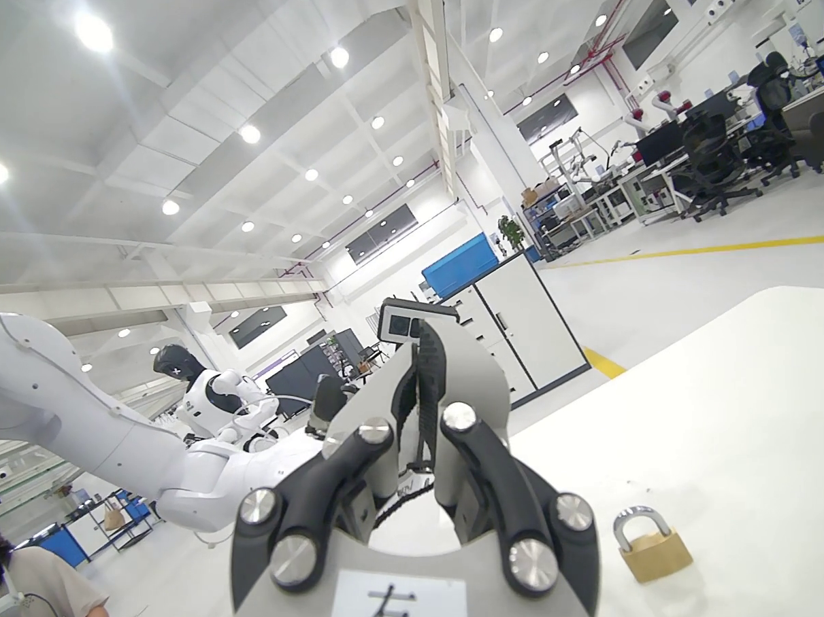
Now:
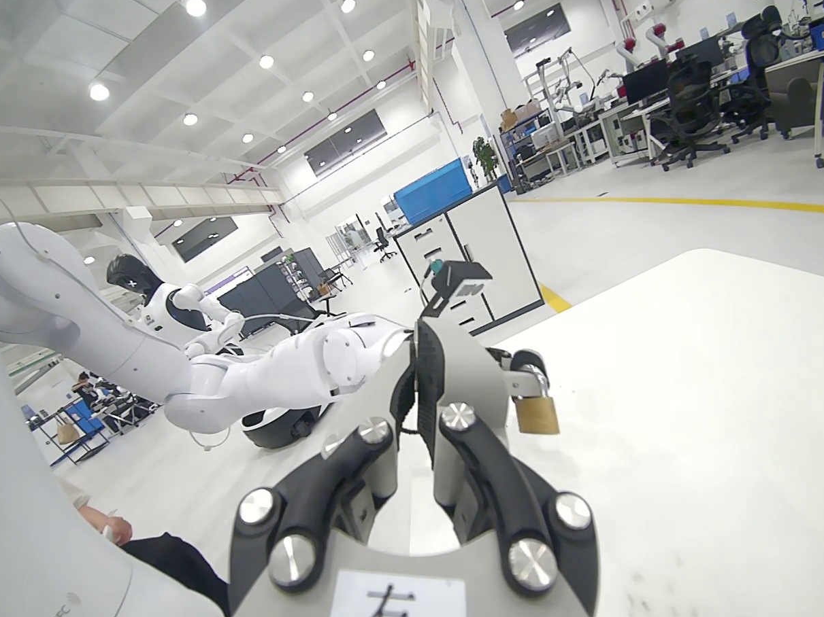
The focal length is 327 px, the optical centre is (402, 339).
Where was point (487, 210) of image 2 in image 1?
[517, 279]
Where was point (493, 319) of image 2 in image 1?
[536, 388]
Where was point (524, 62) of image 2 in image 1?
[538, 147]
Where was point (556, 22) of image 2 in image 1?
[564, 109]
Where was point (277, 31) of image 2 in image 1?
[317, 150]
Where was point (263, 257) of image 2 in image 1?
[309, 340]
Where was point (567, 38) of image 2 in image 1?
[575, 121]
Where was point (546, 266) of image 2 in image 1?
[587, 329]
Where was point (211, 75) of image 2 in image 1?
[263, 190]
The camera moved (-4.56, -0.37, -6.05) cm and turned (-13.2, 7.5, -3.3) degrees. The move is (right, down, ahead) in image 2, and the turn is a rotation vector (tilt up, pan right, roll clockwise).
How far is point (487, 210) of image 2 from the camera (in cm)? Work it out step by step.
Same point in image 1: (517, 279)
Lens distortion: small
Without the rotation = (517, 279) rotated by (13.2, -7.5, 3.3) degrees = (482, 206)
Shift in x = 482 - 487 = -5 px, too small to triangulate
Depth by eye ≈ 208.0 cm
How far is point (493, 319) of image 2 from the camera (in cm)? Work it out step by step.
Same point in image 1: (536, 388)
Lens distortion: small
Without the rotation = (536, 388) rotated by (13.2, -7.5, 3.3) degrees = (486, 318)
Shift in x = 486 - 493 = -7 px, too small to triangulate
Depth by eye ≈ 240.6 cm
